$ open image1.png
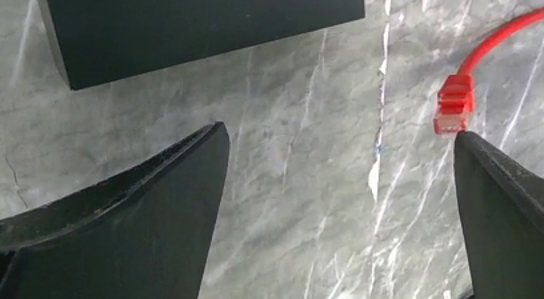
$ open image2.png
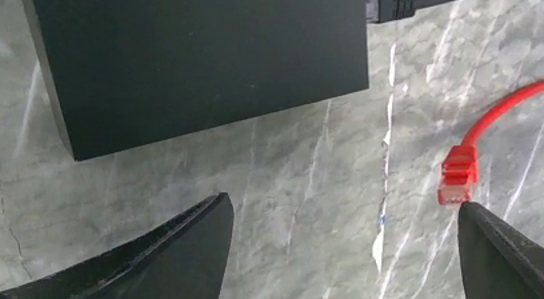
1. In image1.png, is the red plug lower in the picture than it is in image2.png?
no
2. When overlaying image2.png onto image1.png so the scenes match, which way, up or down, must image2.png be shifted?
up
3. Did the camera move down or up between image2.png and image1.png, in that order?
down
